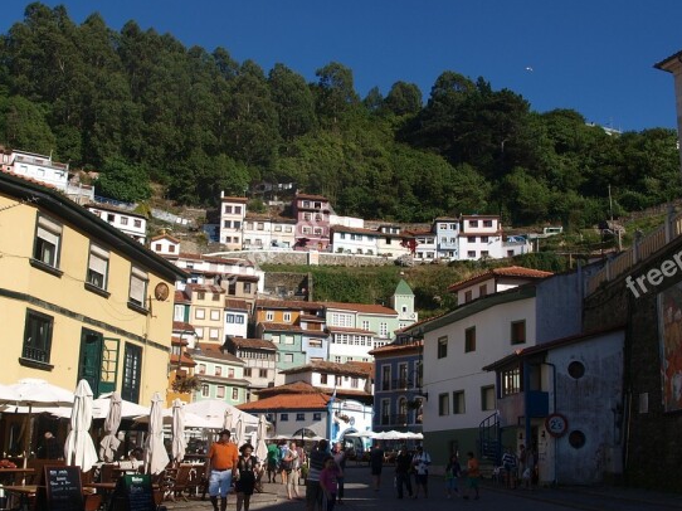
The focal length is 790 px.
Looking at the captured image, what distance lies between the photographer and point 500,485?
3132 cm

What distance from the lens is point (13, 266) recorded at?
68.6 ft

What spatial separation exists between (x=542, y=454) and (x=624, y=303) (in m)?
6.31

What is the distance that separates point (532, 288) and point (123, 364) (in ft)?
62.8

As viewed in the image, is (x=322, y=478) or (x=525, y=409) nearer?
(x=322, y=478)

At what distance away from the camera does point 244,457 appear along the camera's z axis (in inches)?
670

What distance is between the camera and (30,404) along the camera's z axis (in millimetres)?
17184

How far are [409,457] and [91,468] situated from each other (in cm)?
1197

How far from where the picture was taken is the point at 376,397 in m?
61.5

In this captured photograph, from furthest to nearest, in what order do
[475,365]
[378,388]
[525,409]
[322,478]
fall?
1. [378,388]
2. [475,365]
3. [525,409]
4. [322,478]

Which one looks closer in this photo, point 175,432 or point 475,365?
point 175,432

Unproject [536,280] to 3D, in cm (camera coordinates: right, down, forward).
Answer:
(948, 122, 3897)

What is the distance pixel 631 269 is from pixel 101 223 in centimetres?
1864

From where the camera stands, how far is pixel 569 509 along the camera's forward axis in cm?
2035

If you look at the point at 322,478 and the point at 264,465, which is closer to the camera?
the point at 322,478

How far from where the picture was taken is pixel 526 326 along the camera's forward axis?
36950 millimetres

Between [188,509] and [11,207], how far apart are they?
9480 mm

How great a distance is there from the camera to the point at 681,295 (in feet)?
76.2

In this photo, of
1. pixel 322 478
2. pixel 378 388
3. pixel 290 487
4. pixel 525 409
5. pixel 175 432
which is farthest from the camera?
pixel 378 388

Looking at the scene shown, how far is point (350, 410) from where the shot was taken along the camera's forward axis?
69.0 meters

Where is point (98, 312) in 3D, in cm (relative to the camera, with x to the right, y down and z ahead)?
(-775, 183, 2492)

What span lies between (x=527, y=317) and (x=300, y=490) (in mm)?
14434

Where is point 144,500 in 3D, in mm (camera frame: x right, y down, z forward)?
(-2873, 3572, 11280)
